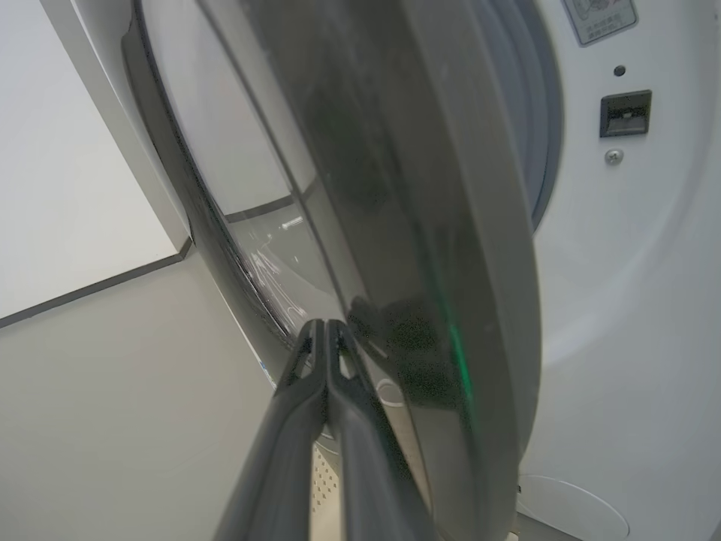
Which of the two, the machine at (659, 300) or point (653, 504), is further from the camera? I think point (653, 504).
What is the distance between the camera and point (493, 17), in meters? 0.191 m or so.
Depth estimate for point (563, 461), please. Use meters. 0.325 m.
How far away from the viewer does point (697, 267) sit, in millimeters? It's about 193 mm away.
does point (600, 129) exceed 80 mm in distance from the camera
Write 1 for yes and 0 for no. 1
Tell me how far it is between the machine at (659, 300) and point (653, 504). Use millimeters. Close to 194 mm.
